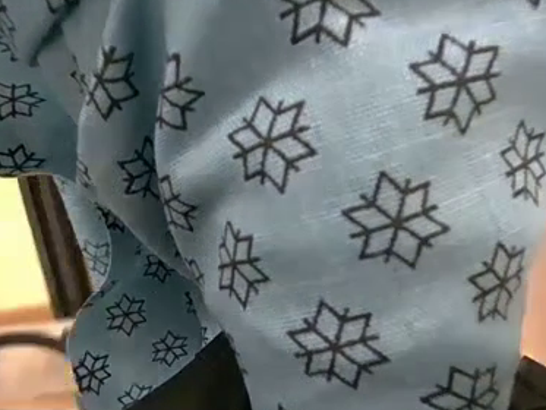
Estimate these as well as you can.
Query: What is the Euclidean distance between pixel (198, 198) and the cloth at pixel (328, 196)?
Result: 1.9 cm
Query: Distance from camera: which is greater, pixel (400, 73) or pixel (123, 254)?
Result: pixel (123, 254)
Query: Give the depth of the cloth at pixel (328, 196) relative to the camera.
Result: 5.7 cm
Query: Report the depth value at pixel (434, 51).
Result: 5.4 cm
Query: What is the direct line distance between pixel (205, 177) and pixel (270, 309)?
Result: 1.9 cm
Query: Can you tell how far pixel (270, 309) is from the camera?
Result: 6.0 cm
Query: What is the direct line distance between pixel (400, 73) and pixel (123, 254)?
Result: 9.2 cm
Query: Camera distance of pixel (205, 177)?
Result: 6.3 cm
